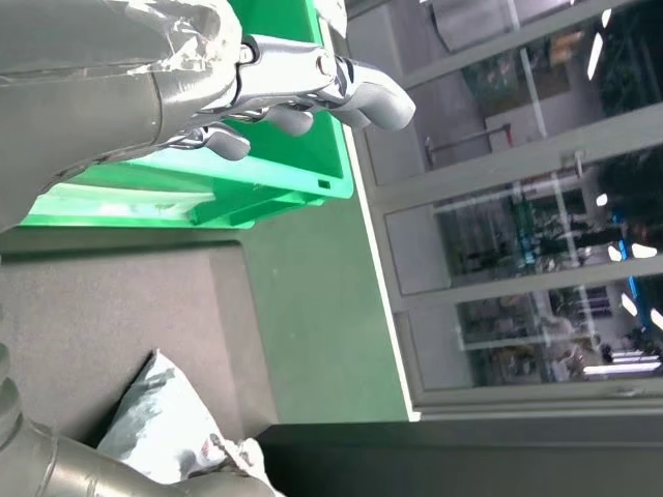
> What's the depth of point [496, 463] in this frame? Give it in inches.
About 9.4 inches.
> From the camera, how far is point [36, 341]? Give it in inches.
7.9 inches from the camera.
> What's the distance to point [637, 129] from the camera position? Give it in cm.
It's about 193.8 centimetres away.
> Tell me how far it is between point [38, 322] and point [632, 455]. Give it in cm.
Around 28.5 centimetres, point to point.
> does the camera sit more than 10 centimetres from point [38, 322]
Yes
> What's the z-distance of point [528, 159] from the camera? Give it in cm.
It's 211.7 centimetres away.
